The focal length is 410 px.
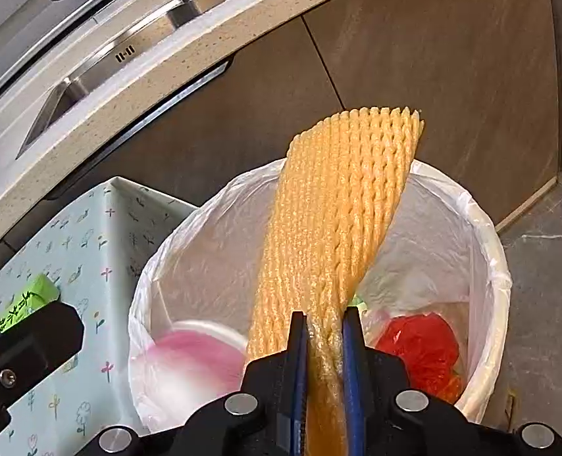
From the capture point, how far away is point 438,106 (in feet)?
2.08

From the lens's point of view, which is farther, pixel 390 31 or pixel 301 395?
pixel 390 31

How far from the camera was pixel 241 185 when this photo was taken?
326 mm

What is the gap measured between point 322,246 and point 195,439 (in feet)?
0.26

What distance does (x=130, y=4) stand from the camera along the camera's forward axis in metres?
0.84

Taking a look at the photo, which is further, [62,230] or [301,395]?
[62,230]

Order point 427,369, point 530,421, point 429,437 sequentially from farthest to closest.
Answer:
point 530,421, point 427,369, point 429,437

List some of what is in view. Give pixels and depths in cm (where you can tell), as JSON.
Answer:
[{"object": "white lined trash bin", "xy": [492, 256], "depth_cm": 19.8}, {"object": "yellow foam fruit net", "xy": [335, 215]}]

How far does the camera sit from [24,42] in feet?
2.69

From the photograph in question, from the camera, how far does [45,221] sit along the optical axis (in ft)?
1.58

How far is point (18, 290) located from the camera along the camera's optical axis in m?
0.39

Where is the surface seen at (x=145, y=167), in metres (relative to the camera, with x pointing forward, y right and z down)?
(0.511, -0.178, -0.078)

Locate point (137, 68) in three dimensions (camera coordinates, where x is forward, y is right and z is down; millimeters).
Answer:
(466, -186, -200)

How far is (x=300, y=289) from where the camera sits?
0.419 feet

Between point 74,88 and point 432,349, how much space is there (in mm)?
899

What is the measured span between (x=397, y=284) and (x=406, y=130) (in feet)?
0.86

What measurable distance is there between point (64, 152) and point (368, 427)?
487 mm

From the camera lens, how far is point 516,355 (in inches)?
29.65
